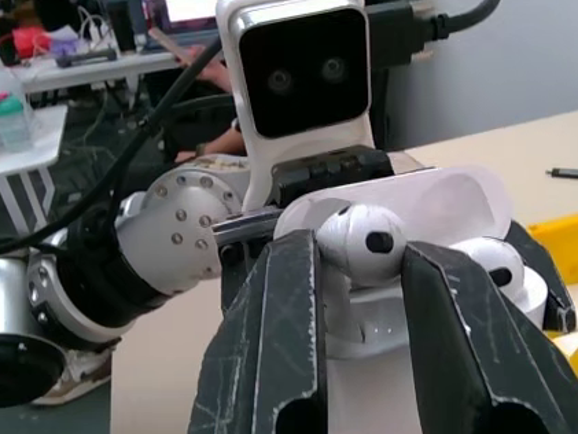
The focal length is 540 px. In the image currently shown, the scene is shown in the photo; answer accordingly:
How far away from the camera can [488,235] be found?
125 millimetres

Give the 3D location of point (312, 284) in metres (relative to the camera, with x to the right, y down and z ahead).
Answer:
(0.003, 0.009, 0.073)

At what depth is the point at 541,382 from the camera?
0.197ft

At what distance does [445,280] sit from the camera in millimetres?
74

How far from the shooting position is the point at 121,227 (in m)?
0.272

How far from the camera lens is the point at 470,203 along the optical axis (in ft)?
0.413

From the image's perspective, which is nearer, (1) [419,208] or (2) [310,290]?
(2) [310,290]

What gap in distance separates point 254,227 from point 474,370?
109mm

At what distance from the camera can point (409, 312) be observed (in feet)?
0.284

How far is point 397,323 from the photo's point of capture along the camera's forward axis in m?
0.111

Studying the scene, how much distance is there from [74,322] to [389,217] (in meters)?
0.233

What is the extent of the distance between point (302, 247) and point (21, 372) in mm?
252

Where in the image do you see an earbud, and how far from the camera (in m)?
[361, 242], 0.098 m

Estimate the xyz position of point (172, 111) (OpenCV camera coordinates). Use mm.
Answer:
(-52, -47, 247)

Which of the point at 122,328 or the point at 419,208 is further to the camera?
the point at 122,328

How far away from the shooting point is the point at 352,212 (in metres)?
0.102

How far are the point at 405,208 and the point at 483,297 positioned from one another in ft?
0.172
